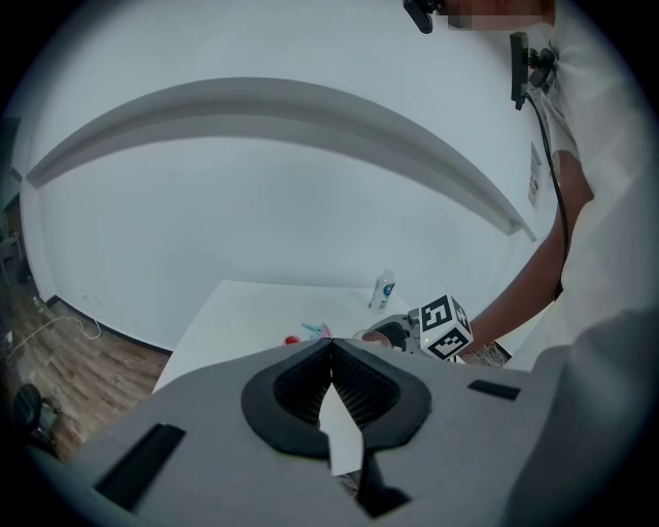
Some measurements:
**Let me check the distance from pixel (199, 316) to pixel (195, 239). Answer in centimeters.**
36.6

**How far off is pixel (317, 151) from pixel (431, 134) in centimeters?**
47.0

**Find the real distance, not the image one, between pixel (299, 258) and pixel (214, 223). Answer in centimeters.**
39.1

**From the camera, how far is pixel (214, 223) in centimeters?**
54.9

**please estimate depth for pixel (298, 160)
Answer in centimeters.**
53.6

